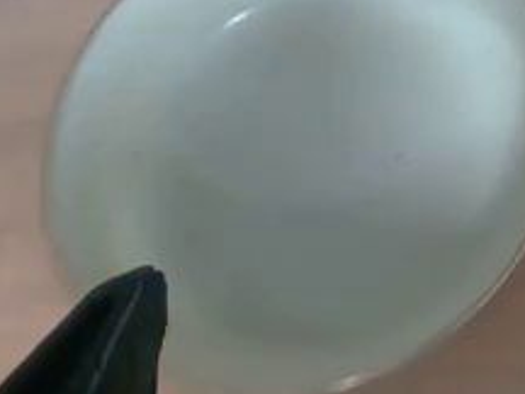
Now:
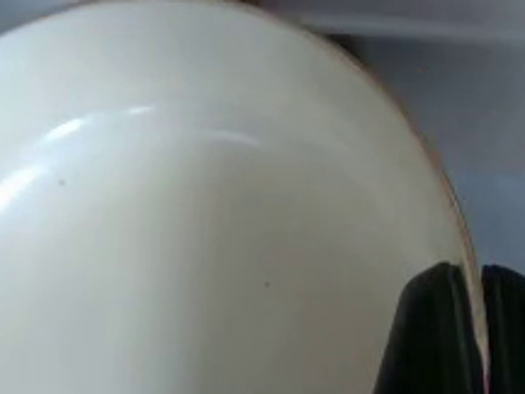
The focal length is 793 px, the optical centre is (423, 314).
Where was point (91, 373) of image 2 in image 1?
out of view
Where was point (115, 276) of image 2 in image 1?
out of view
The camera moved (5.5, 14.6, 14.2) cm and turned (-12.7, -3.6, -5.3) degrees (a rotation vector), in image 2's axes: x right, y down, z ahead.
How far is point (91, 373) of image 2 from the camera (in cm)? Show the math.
In image 1: out of view, so can't triangulate
Estimated depth ≈ 16.1 cm
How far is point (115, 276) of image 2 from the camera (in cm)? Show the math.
In image 1: out of view, so can't triangulate
Estimated depth ≈ 16.3 cm
